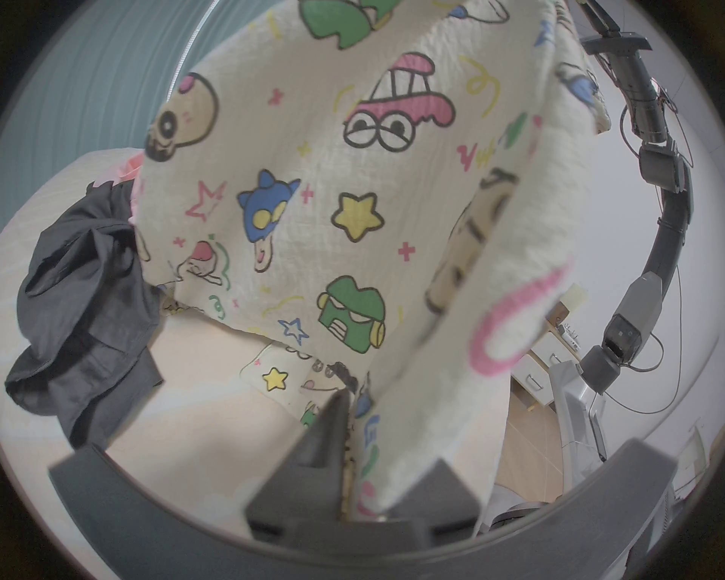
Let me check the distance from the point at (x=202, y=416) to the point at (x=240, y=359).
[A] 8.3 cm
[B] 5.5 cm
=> B
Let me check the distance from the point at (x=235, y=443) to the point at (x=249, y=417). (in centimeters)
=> 2.2 cm.
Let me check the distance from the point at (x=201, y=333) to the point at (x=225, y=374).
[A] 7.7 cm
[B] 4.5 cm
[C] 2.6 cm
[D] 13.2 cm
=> B
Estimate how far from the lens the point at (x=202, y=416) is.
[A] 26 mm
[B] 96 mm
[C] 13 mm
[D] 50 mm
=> B
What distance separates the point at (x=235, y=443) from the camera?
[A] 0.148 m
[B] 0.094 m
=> B
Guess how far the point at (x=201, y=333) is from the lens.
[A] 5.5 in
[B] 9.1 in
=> A
